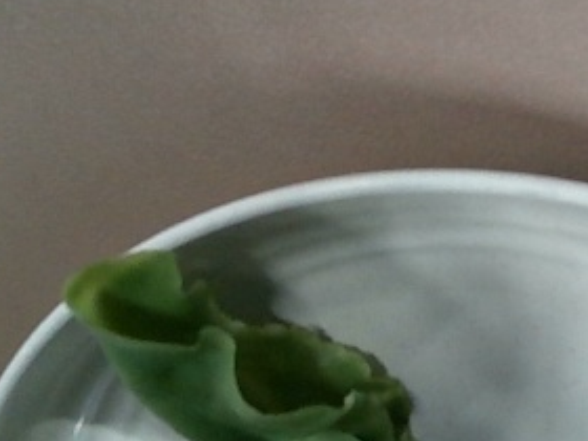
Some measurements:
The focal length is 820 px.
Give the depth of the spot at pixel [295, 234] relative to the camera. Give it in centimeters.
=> 13.9 centimeters
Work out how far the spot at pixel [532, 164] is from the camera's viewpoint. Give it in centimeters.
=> 13.3 centimeters
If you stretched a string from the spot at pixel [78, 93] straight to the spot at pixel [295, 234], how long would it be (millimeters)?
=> 49 millimeters
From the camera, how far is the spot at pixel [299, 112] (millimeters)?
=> 143 millimeters
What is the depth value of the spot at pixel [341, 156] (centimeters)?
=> 14.3 centimeters
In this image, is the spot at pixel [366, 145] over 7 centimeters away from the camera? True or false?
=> true
